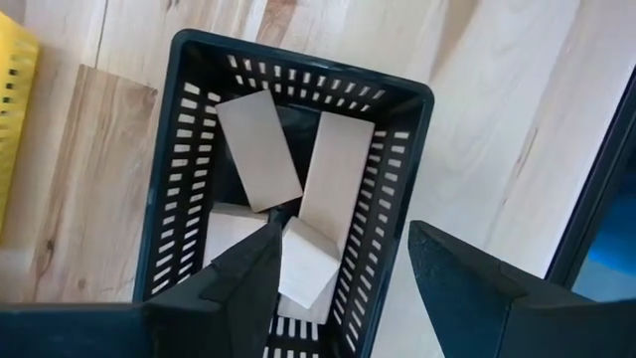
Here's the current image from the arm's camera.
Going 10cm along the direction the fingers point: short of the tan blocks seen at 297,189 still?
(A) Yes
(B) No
(B)

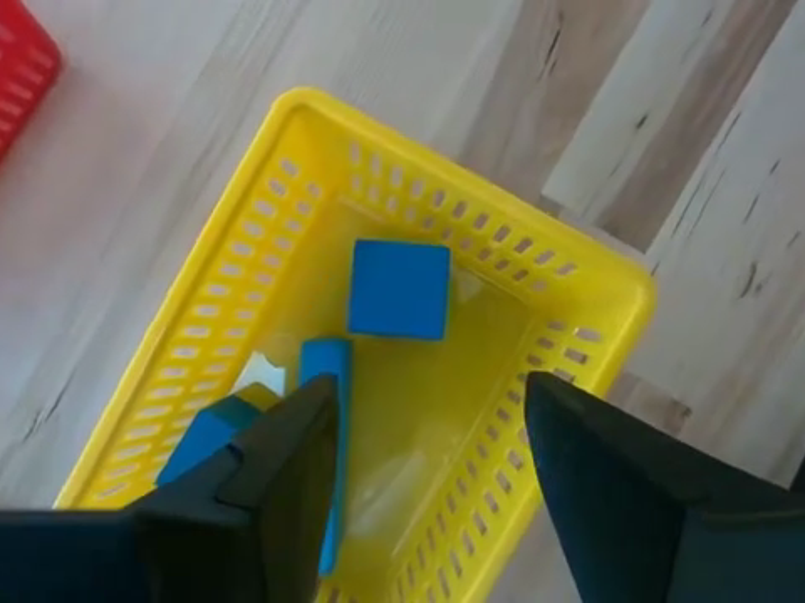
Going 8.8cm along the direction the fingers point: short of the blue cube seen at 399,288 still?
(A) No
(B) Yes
(A)

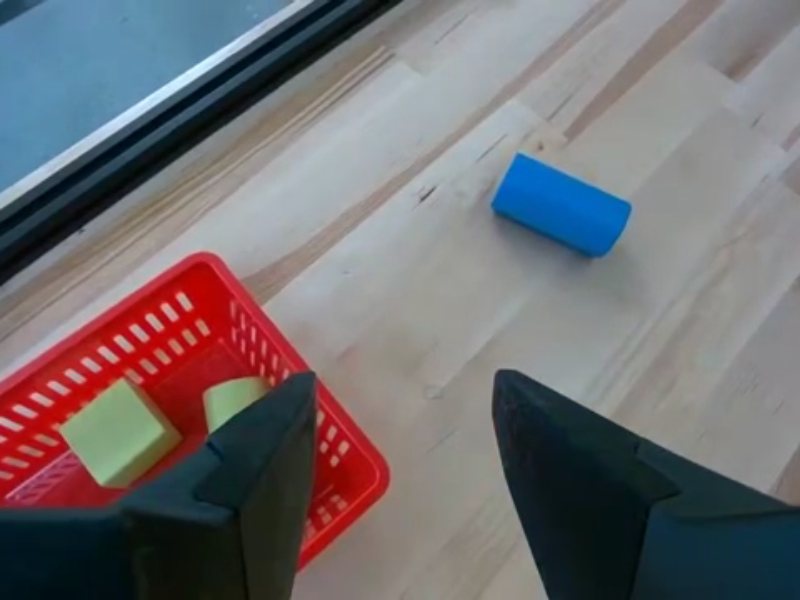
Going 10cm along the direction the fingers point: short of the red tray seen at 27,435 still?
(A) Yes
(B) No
(B)

